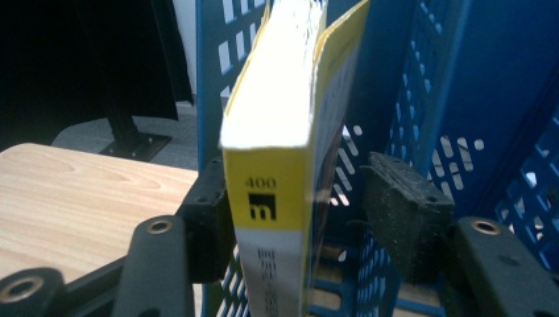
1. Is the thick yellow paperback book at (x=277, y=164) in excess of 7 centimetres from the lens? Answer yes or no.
no
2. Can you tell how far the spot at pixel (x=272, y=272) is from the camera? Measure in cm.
approx. 6.8 centimetres
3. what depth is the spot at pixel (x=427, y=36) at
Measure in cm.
approx. 11.9 centimetres
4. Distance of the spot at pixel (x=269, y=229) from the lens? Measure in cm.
approx. 5.8 centimetres
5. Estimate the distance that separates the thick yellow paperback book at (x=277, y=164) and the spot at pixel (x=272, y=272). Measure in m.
approx. 0.033 metres
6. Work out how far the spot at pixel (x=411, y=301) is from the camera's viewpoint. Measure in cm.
approx. 23.9 centimetres
